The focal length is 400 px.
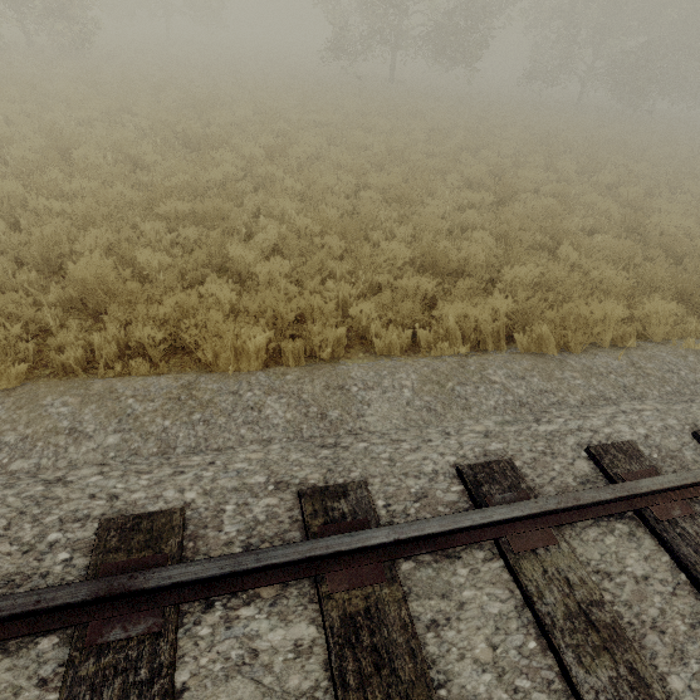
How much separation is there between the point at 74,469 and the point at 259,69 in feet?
95.6

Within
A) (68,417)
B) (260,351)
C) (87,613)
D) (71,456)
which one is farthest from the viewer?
(260,351)

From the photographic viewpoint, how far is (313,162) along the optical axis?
11390mm

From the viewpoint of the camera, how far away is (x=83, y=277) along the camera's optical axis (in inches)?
186

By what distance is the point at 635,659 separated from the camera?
2.29 meters

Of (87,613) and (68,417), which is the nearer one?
(87,613)

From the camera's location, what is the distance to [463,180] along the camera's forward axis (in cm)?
1116

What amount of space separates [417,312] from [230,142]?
7.95 meters

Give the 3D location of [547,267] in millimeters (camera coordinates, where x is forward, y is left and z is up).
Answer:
(7182, -3491, 1487)

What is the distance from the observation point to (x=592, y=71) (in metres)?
30.0

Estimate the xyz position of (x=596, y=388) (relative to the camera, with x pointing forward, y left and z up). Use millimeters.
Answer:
(4414, -2646, -410)

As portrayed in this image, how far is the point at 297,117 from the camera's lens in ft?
47.4

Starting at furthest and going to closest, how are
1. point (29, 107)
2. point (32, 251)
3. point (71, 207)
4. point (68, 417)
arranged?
point (29, 107), point (71, 207), point (32, 251), point (68, 417)

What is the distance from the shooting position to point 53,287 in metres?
5.18

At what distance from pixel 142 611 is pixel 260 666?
675 mm

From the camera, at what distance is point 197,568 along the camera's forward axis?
2.15m

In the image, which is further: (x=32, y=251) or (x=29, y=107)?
(x=29, y=107)

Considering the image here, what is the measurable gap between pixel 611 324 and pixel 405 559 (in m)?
4.36

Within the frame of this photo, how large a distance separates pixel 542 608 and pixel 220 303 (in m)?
4.30

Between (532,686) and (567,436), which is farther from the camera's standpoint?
(567,436)

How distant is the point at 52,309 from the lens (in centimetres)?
469

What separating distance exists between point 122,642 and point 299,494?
118 cm

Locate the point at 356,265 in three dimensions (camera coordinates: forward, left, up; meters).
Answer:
(6.17, -0.09, 1.31)
